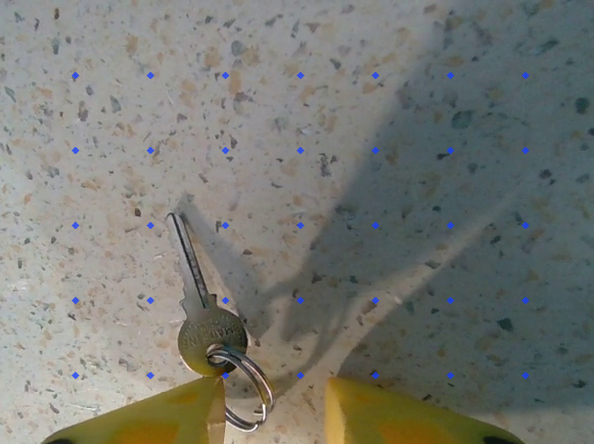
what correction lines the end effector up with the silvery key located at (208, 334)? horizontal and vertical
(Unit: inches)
0.6 in to the left / 0.5 in up
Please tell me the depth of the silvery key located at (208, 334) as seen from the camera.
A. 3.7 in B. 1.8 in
A
